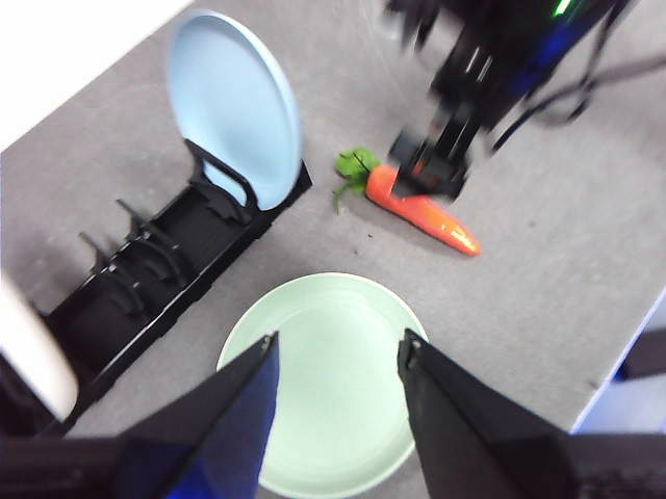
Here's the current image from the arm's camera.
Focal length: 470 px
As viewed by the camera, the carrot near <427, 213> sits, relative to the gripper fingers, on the right.
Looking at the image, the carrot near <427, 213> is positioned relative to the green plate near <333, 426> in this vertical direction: up.
